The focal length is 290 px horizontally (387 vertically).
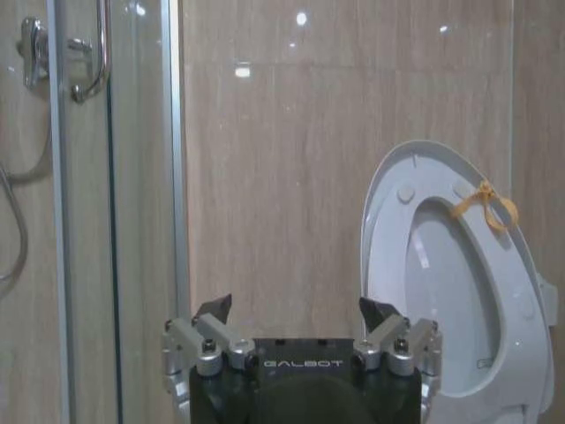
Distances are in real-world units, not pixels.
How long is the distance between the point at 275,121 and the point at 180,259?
41.3 cm

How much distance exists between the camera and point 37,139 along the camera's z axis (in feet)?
2.507

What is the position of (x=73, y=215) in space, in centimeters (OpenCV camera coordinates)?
(-34.4, 0.0, 46.5)

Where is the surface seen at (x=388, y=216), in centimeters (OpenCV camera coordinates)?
(22.1, 0.1, 60.8)

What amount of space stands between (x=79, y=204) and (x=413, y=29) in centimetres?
97.9

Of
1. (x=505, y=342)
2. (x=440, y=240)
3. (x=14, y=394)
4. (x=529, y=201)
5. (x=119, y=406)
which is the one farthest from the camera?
(x=529, y=201)

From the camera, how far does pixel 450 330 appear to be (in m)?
0.633

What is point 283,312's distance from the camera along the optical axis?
87.3 centimetres

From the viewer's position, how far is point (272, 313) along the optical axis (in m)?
0.868

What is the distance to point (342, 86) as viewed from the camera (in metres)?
0.895

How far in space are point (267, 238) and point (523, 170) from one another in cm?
86.0

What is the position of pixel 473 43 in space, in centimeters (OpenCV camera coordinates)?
(62.9, -43.0, 94.3)

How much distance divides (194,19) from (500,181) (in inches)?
42.19

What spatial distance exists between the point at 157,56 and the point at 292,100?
0.386 metres

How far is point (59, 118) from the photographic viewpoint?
438 millimetres

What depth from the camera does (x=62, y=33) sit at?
419 millimetres

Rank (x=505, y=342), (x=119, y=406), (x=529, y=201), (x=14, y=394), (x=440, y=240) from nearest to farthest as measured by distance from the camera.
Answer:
(x=119, y=406) < (x=505, y=342) < (x=440, y=240) < (x=14, y=394) < (x=529, y=201)

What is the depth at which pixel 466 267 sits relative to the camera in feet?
2.105

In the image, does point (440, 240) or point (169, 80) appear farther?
point (169, 80)

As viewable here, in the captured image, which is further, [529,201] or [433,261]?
[529,201]

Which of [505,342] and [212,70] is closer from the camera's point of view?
[505,342]

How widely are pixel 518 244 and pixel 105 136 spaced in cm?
82.9

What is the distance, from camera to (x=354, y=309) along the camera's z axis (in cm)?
90.3
